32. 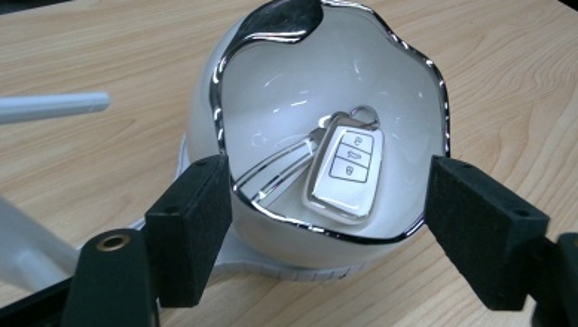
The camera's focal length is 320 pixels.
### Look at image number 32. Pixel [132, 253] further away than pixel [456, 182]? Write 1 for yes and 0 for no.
0

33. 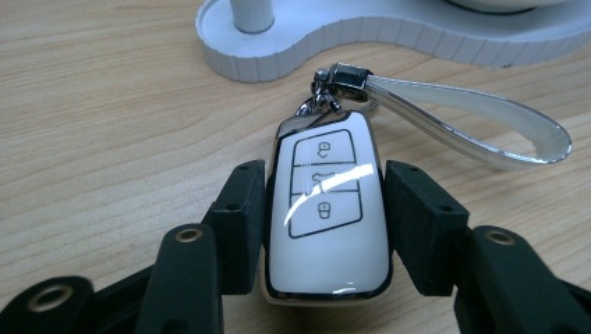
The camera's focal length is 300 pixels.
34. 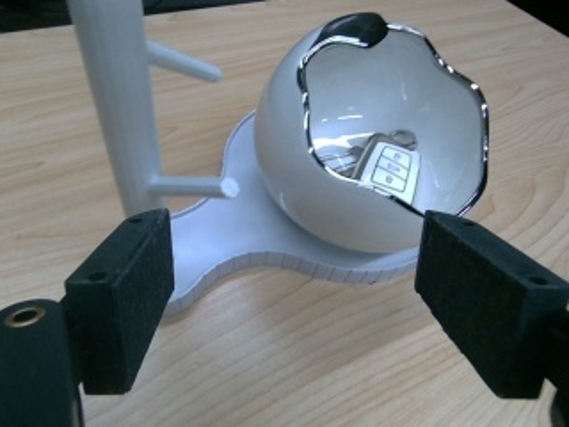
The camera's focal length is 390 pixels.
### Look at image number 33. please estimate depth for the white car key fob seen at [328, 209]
approximately 10 centimeters

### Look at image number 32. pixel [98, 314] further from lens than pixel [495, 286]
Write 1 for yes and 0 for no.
0

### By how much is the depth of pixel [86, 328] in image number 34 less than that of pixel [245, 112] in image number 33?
13 centimeters

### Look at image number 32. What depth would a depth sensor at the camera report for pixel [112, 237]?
approximately 7 centimeters

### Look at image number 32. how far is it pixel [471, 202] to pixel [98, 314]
approximately 8 centimeters

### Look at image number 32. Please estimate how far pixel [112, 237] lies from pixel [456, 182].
approximately 9 centimeters

